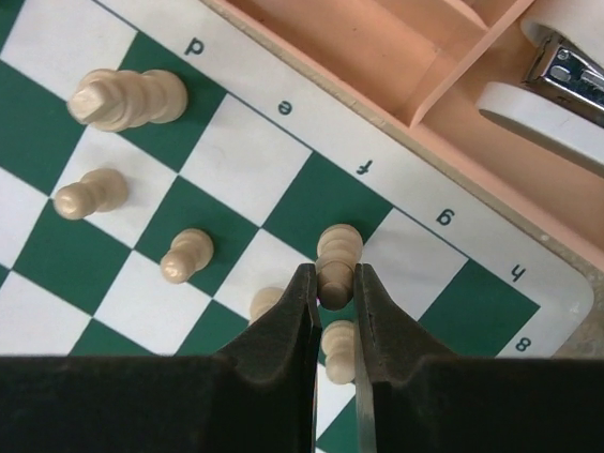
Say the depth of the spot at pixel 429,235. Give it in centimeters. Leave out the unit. 17.7
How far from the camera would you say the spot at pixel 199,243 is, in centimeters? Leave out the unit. 17.9
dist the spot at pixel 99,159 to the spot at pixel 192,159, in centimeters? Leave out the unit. 3.5
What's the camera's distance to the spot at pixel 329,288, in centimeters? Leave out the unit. 13.3
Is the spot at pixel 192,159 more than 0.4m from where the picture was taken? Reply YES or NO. NO.
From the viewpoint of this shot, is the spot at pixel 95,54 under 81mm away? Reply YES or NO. NO.
